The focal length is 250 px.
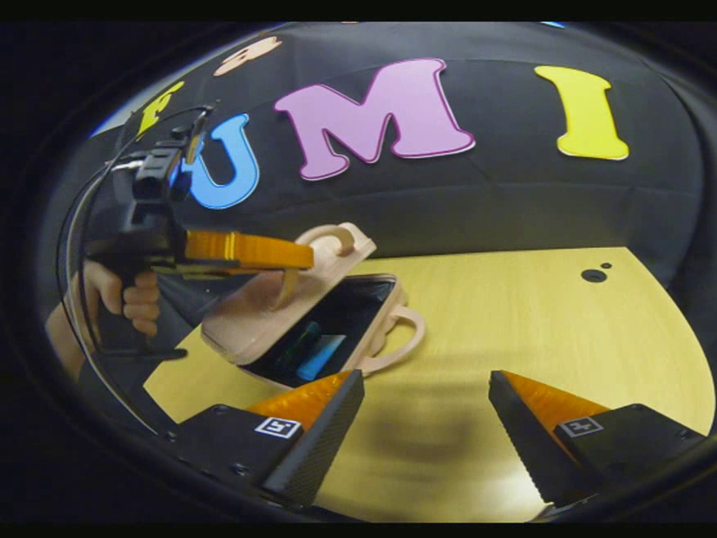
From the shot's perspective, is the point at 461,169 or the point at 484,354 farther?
the point at 461,169

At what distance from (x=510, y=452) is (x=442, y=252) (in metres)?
0.511

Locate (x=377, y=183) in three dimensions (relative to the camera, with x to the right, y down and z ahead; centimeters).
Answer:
(3.1, -20.6, 49.3)

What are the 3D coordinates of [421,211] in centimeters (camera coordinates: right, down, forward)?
(13.0, -14.3, 51.6)

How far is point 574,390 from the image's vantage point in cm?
17.5

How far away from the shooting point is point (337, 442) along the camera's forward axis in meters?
0.085

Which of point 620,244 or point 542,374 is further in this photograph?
point 620,244

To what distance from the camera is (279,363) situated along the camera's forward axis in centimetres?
40.4

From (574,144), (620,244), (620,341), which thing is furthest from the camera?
(620,244)

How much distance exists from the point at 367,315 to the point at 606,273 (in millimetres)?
519

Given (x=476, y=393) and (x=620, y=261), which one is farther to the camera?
(x=620, y=261)

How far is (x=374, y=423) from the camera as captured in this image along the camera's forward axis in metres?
0.254

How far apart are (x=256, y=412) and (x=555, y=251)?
0.625 metres

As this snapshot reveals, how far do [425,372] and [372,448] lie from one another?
143mm

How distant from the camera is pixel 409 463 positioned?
7.23 inches

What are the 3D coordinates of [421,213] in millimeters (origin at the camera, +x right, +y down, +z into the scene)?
(131, -140, 519)

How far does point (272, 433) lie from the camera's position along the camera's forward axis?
0.209ft

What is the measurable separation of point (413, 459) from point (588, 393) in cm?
23.8

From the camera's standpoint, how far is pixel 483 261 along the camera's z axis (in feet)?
1.654

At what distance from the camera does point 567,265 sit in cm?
38.5

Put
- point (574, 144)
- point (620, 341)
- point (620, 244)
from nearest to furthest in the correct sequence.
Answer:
point (620, 341) → point (574, 144) → point (620, 244)

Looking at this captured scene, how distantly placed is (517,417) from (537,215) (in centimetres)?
50.2

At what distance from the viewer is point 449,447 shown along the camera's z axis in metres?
0.187
